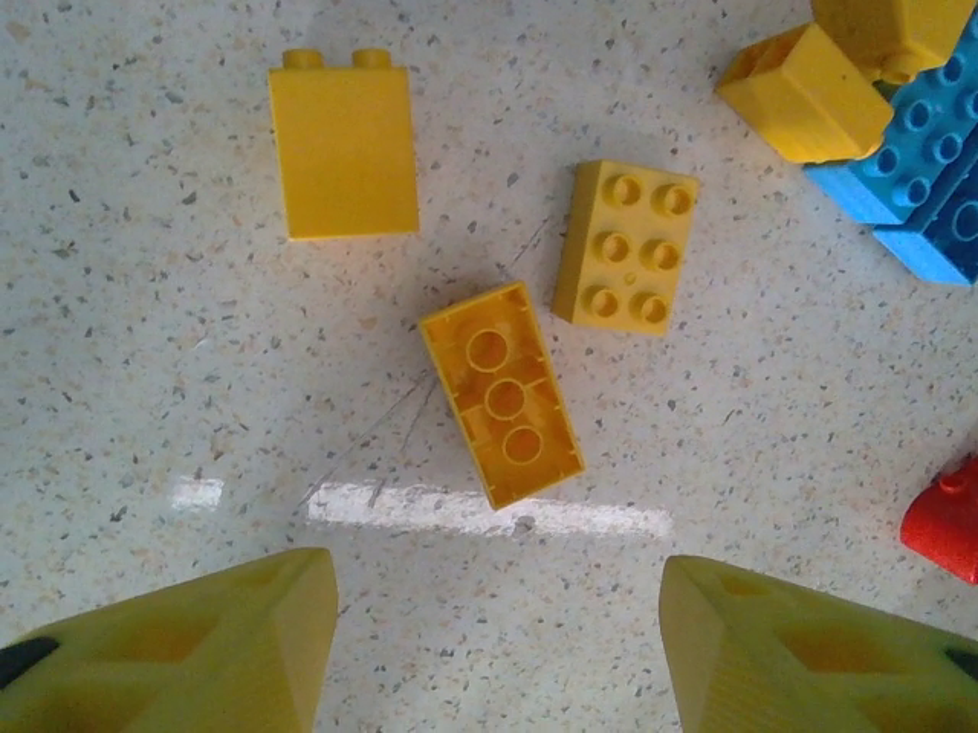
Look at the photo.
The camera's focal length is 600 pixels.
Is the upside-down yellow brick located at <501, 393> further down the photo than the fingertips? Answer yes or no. no
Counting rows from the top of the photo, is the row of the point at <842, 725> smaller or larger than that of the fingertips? larger
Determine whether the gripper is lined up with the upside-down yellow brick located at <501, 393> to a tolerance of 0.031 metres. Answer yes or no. yes
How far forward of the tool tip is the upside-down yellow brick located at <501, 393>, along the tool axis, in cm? 8.7
